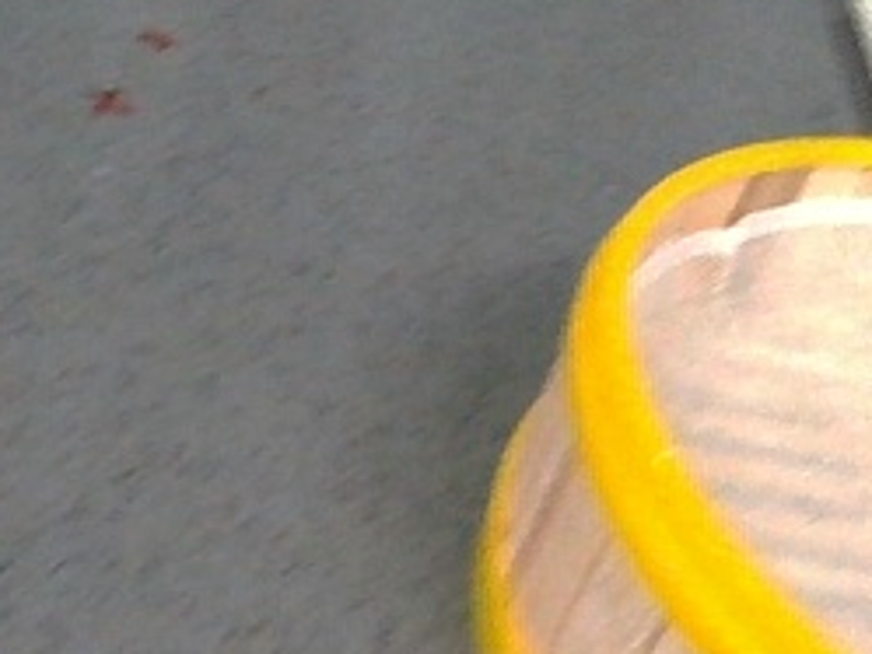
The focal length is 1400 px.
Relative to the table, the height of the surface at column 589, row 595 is 3.9 cm.
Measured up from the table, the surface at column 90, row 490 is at 0.0 cm.
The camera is 18.0 cm above the table.
